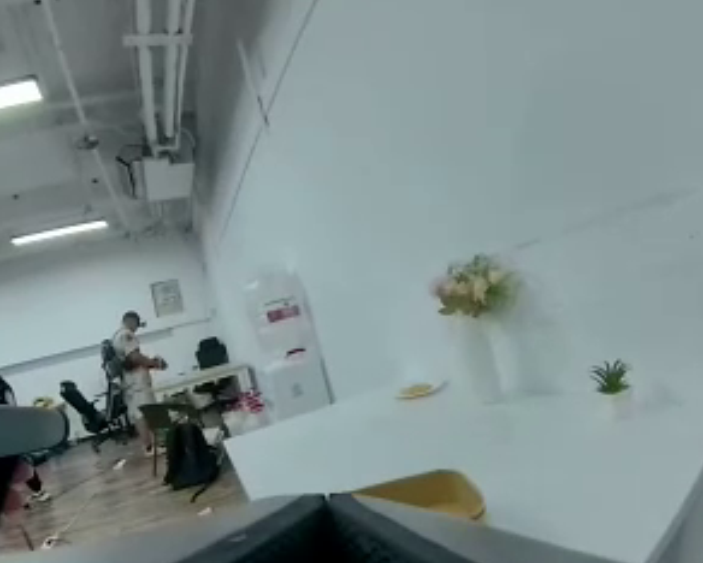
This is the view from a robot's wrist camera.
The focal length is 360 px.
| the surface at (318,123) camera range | 1.38 m |
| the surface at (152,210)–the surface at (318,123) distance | 4.20 m |
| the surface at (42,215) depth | 3.76 m |
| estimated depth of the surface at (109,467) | 3.05 m |
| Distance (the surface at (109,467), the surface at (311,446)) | 3.71 m |
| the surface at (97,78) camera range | 2.65 m |
